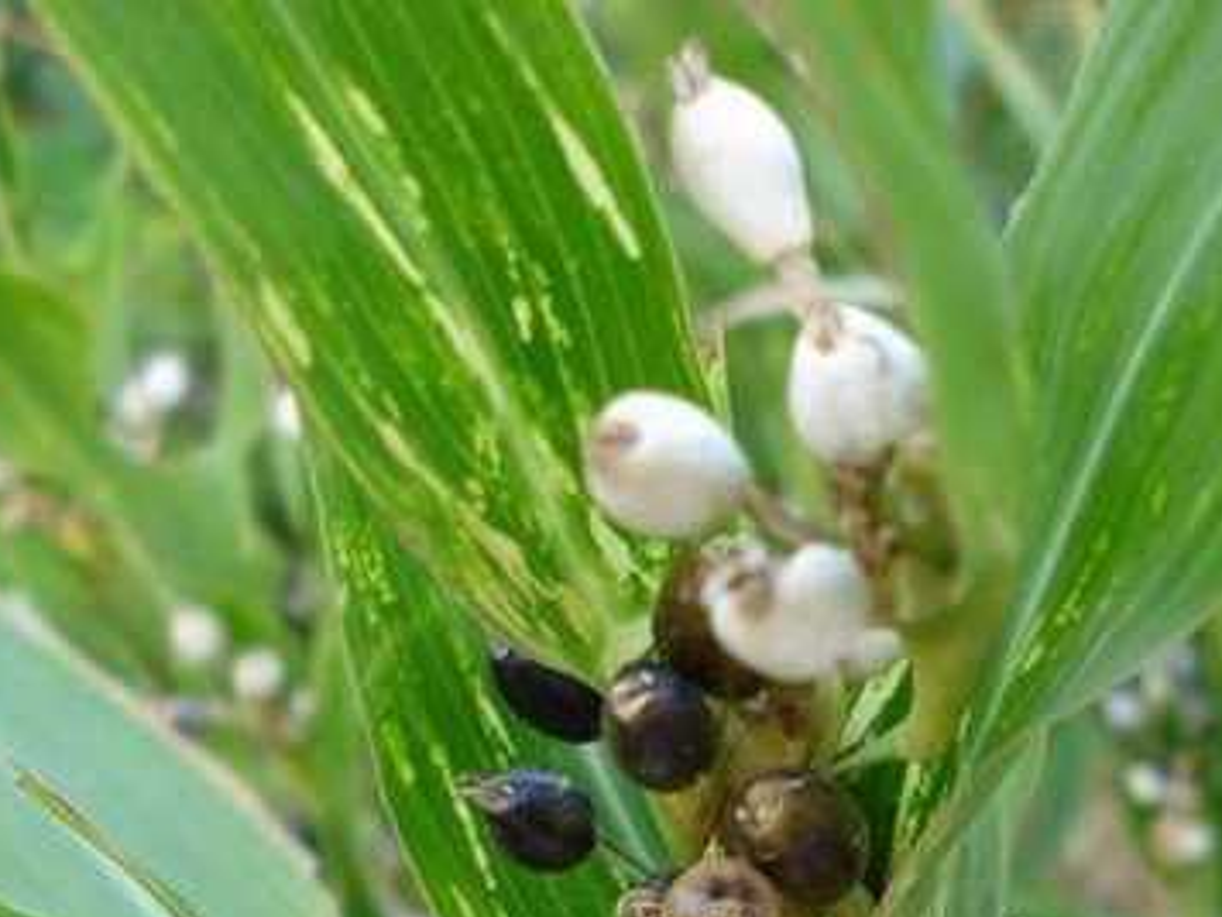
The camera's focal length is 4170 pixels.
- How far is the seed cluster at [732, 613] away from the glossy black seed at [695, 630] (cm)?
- 0.9 cm
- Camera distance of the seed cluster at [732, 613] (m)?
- 0.200 m
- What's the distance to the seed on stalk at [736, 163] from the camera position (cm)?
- 20.7 cm
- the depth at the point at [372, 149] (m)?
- 0.215 m
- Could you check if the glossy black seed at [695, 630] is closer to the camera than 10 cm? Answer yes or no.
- No
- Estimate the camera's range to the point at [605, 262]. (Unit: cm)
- 21.9 cm
